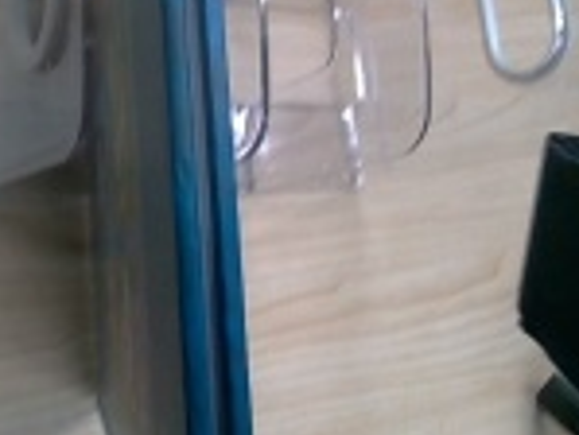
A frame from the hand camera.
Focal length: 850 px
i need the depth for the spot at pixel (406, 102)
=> Around 51.9 centimetres.
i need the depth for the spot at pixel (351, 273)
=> Around 48.1 centimetres.
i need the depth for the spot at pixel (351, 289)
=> Around 48.0 centimetres.
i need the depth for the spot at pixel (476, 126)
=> Around 55.8 centimetres.
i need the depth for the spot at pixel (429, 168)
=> Around 52.7 centimetres.
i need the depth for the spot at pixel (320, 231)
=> Around 46.9 centimetres.
